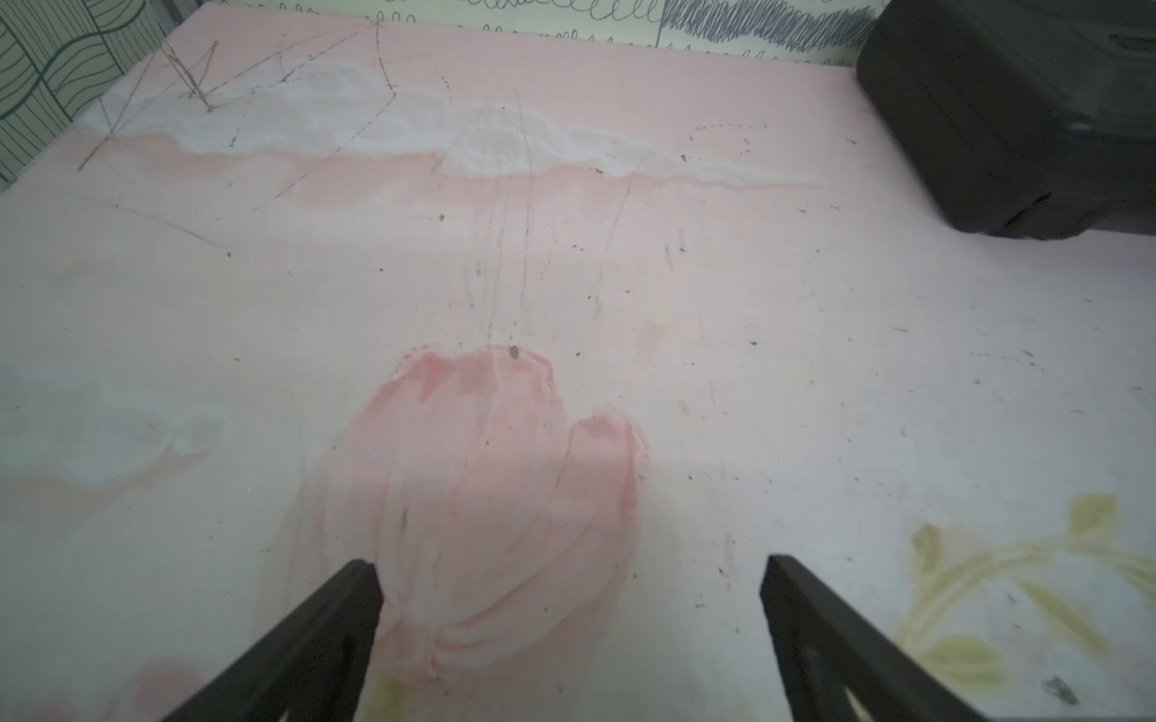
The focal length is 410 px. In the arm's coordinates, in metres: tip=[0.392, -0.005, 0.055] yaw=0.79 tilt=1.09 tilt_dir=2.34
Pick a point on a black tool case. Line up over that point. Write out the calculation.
Black tool case: at (1009, 88)
Where the gripper would land: (565, 604)
Offset right in the image ≈ 0.229 m
Offset up in the image ≈ 0.215 m
Image right, in the arm's axes = (cos(yaw), sin(yaw)) = (cos(0.79), sin(0.79)) = (0.704, 0.710)
Image up, in the arm's axes = (-sin(yaw), cos(yaw)) = (-0.710, 0.704)
Move = offset right × image right + offset up × image up = 0.229 × (0.704, 0.710) + 0.215 × (-0.710, 0.704) = (0.009, 0.314) m
New position = tip + move = (0.392, -0.005) + (0.009, 0.314) = (0.401, 0.309) m
Length of the move = √(0.009² + 0.314²) = 0.314 m
Lined up to begin with (within 0.02 m)? 0.314 ≥ 0.02, so no
